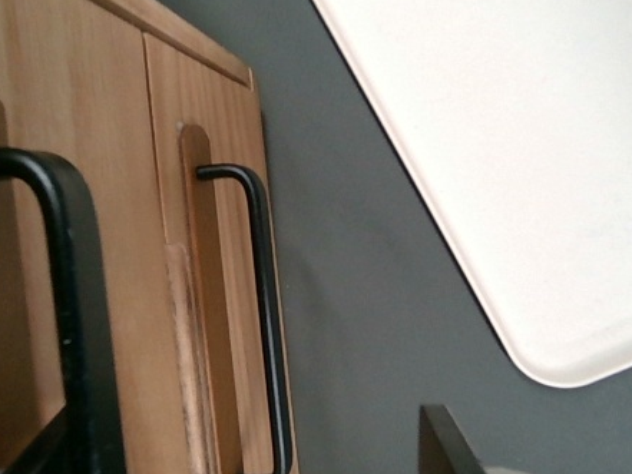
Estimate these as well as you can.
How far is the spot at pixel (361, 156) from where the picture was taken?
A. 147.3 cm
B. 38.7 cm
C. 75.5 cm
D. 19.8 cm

B.

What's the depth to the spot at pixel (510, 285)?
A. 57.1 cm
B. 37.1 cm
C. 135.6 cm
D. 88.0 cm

B.

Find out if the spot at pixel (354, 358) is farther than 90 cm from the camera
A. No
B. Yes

A.

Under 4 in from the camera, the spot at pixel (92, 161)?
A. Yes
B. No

B.

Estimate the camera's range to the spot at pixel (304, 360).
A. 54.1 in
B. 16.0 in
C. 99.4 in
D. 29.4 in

B.

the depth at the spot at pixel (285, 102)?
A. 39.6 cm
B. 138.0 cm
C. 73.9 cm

A.

